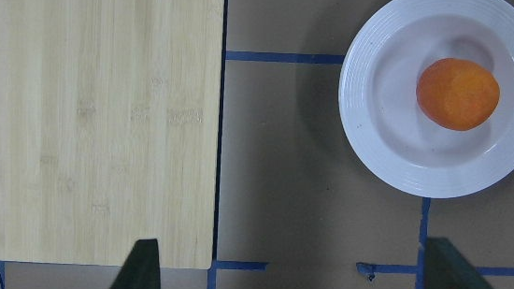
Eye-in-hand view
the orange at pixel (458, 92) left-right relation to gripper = Right
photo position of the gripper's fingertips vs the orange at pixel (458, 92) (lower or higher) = Lower
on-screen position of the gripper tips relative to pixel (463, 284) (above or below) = Above
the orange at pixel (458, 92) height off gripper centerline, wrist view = 3 cm up
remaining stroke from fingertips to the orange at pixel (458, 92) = 26 cm
